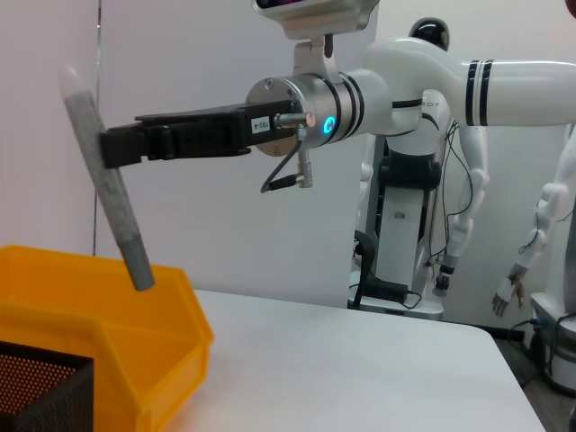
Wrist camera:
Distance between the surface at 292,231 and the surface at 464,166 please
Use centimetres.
174.3 centimetres
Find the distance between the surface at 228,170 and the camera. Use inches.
32.1 inches
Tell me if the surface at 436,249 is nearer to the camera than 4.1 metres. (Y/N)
Y
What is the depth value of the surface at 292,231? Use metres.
0.817 metres
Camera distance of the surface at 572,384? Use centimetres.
226.5 centimetres
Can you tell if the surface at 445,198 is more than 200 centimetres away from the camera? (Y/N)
Y
